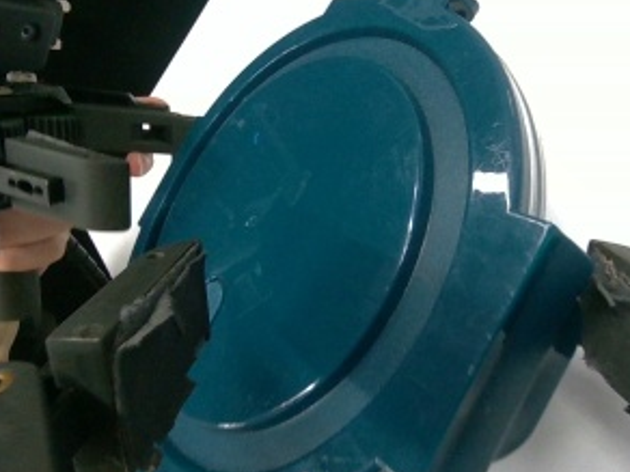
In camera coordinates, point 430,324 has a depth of 76 mm.
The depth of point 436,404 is 81 mm.
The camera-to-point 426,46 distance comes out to 100 mm.
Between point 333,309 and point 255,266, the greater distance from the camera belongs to point 255,266.
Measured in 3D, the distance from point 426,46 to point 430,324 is 61 mm.
